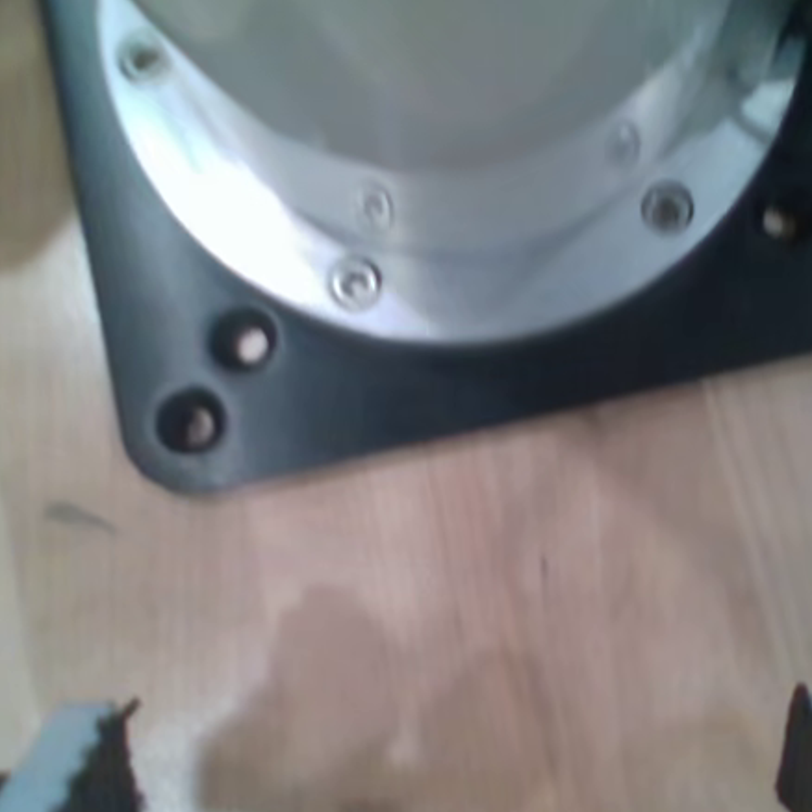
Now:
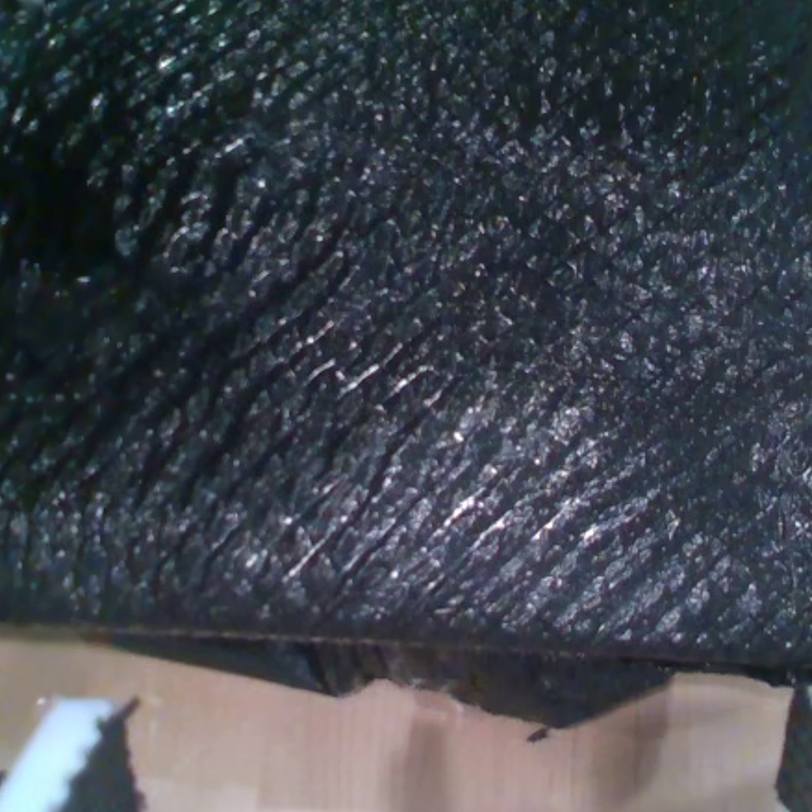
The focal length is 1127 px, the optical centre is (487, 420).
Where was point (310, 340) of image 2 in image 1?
out of view
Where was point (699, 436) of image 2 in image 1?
out of view
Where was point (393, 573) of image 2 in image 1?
out of view
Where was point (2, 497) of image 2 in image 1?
out of view
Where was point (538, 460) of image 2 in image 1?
out of view
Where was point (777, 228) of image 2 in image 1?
out of view
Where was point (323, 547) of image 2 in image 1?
out of view
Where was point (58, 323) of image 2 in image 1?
out of view
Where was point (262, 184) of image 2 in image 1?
out of view
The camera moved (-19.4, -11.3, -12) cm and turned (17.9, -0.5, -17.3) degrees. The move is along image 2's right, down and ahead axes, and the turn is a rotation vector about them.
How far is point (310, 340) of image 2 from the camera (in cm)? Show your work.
Same point in image 1: out of view, so can't triangulate
Estimated depth ≈ 28.7 cm
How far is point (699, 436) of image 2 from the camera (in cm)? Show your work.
Same point in image 1: out of view, so can't triangulate
Estimated depth ≈ 28.1 cm
